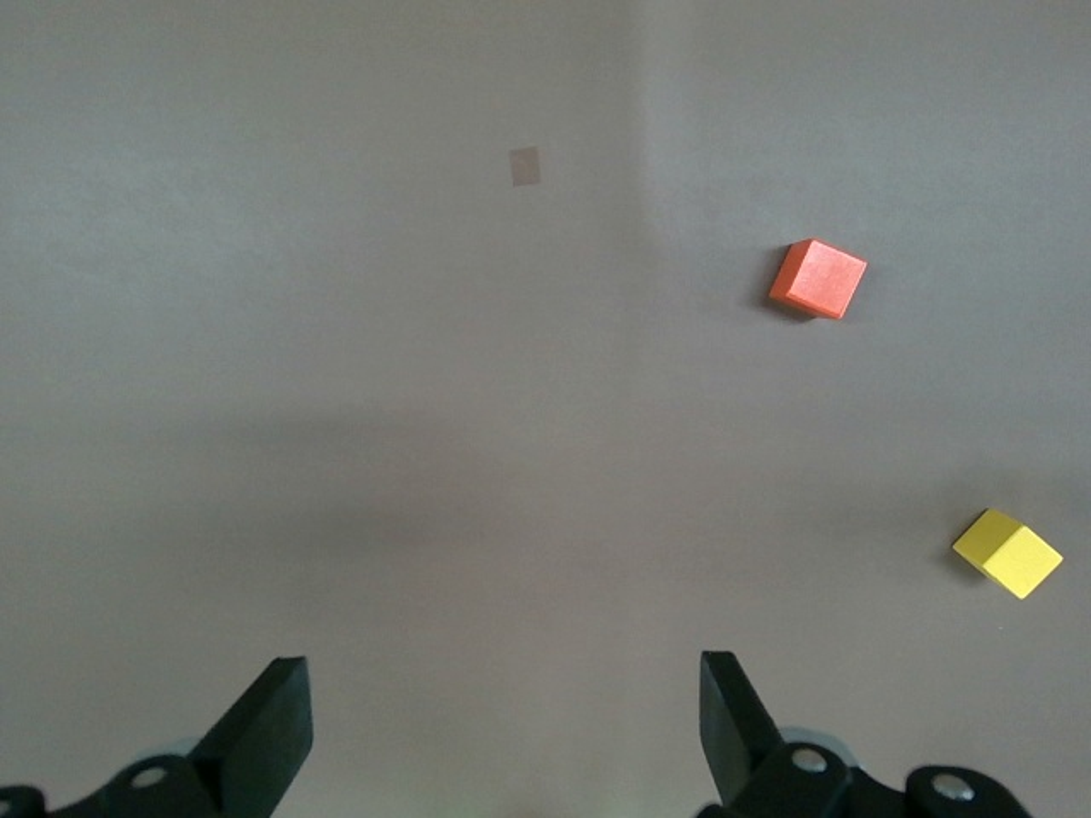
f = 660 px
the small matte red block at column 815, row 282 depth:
0.52 meters
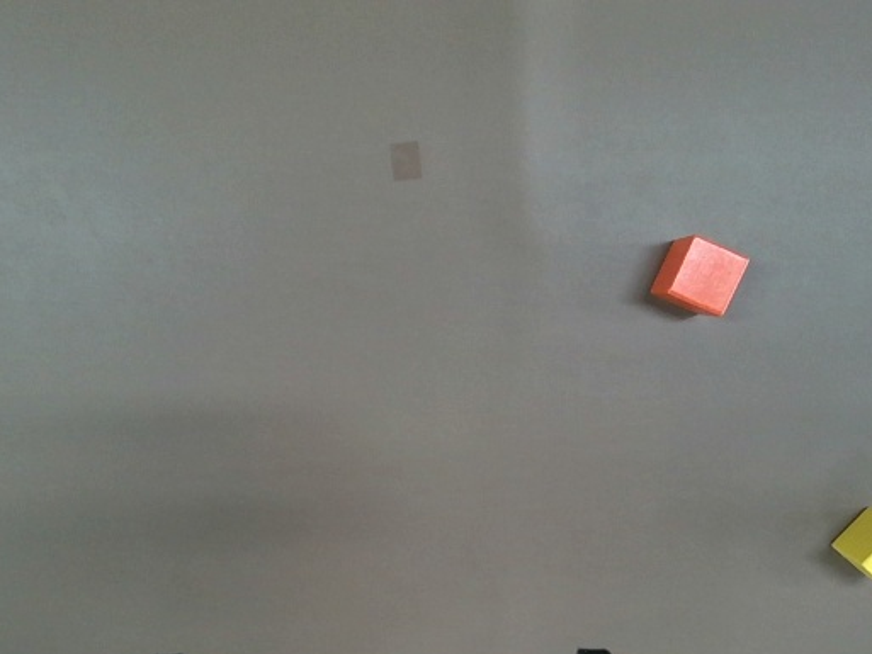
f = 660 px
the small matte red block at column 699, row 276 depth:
0.52 meters
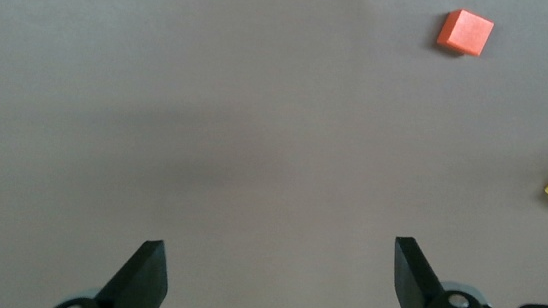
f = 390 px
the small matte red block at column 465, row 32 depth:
0.52 meters
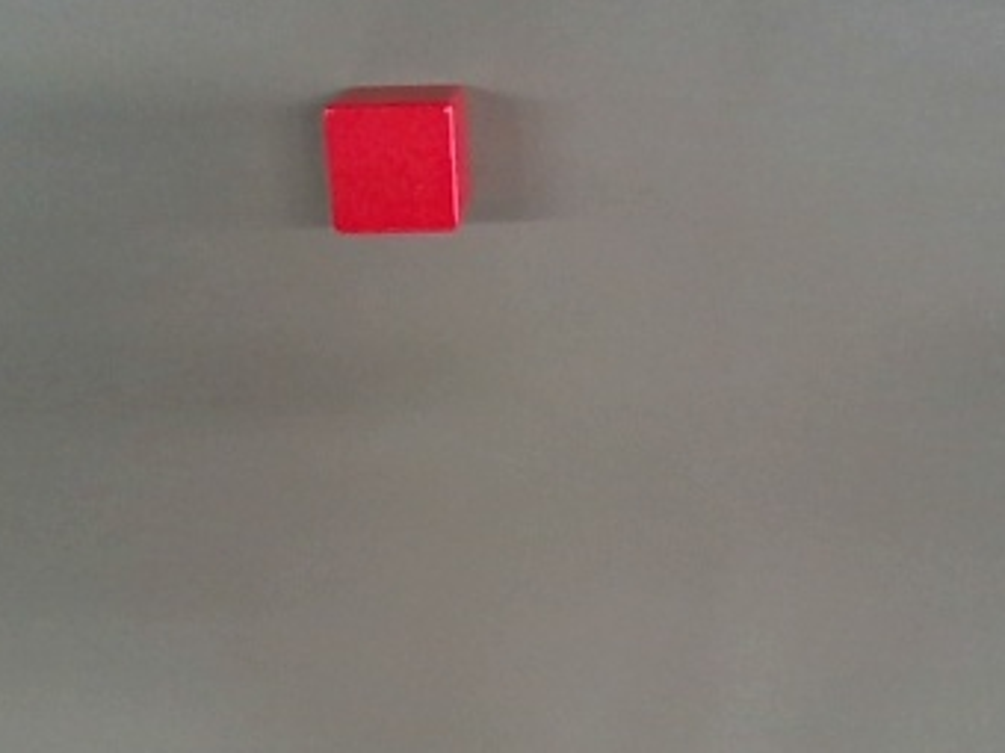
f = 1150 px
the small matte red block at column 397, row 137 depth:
0.43 meters
